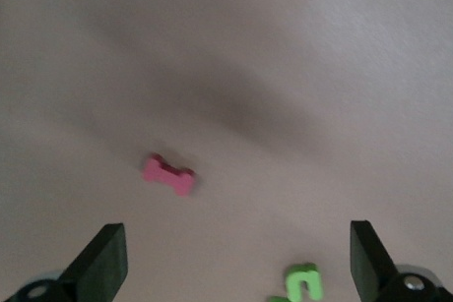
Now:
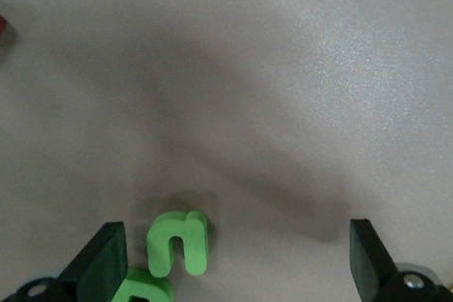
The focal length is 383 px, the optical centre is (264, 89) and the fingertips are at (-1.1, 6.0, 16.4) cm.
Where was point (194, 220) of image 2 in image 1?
[312, 271]
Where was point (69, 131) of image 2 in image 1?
[230, 226]
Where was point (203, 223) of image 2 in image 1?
[317, 272]
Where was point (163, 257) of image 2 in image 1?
[297, 291]
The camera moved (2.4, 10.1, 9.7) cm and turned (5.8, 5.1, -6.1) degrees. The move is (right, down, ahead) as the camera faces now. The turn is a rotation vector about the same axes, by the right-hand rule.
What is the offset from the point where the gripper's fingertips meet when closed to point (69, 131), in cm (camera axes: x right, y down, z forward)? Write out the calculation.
Same point in image 1: (230, 226)
Lens distortion: small
Corrected for the turn = (230, 226) rotated by (-5.8, -5.1, 6.1) degrees = (176, 267)
Shift in y = 267 - 131 = 136 px
Pixels from centre = 267 - 89 = 178 px
Depth = (focal length * move down - pixels from centre * move ahead) / shift = (383 * 10.1 - 178 * 9.7) / 136 = (3868.3 - 1726.6) / 136 = 2141.7 / 136 = 15.7 cm
Right of the camera = (x - centre x) * depth / focal length = (69 - 264) * 15.7 / 383 = -8.0 cm
Down from the camera = (y - centre y) * depth / focal length = (131 - 89) * 15.7 / 383 = 1.7 cm
From the fingertips = (right, down, depth) - fingertips = (-8.0, 1.7, 15.7) - (-1.1, 6.0, 16.4) = (-6.9, -4.3, -0.7) cm
Is that point where the fingertips would close? no
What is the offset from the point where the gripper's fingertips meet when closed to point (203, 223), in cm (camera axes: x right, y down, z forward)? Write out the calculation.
Same point in image 1: (317, 272)
Lens distortion: small
Corrected for the turn = (317, 272) rotated by (-5.8, -5.1, 6.1) degrees = (262, 324)
Shift in y = 324 - 223 = 101 px
Pixels from centre = 324 - 89 = 235 px
Depth = (focal length * move down - pixels from centre * move ahead) / shift = (383 * 10.1 - 235 * 9.7) / 101 = (3868.3 - 2279.5) / 101 = 1588.8 / 101 = 15.7 cm
Right of the camera = (x - centre x) * depth / focal length = (203 - 264) * 15.7 / 383 = -2.5 cm
Down from the camera = (y - centre y) * depth / focal length = (223 - 89) * 15.7 / 383 = 5.5 cm
From the fingertips = (right, down, depth) - fingertips = (-2.5, 5.5, 15.7) - (-1.1, 6.0, 16.4) = (-1.4, -0.5, -0.7) cm
Is that point where the fingertips would close? yes
